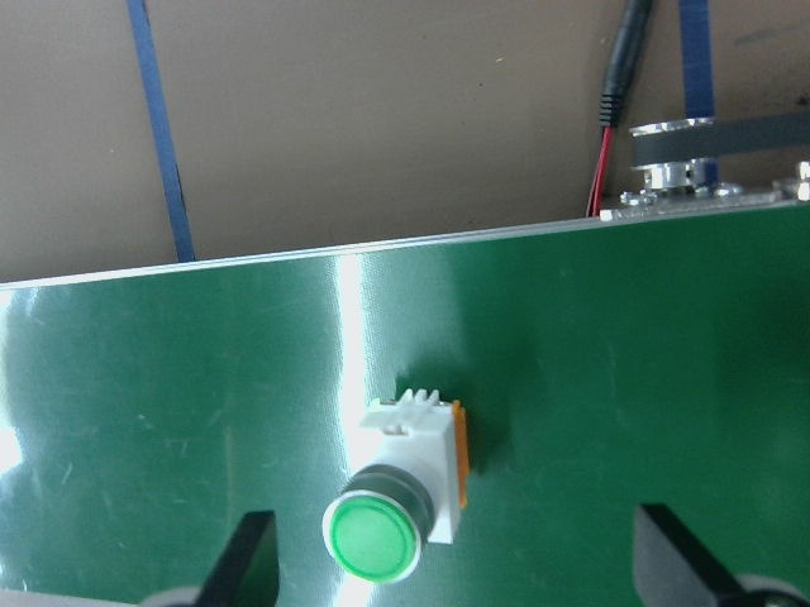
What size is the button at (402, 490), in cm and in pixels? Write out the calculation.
Real size ~ 6.1 cm
Edge pixels: (367, 580), (440, 398)
Size in pixels = sqrt((440 - 367)**2 + (580 - 398)**2) = 196 px
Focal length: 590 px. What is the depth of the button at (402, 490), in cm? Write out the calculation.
Distance from the camera = focal length * real size / size in pixels = 590 * 6.1 / 196 = 18.4 cm
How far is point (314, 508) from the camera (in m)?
0.230
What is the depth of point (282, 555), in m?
0.239
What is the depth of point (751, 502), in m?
0.183
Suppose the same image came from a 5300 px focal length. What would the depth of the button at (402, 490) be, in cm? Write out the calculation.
Distance from the camera = focal length * real size / size in pixels = 5300 * 6.1 / 196 = 164.9 cm
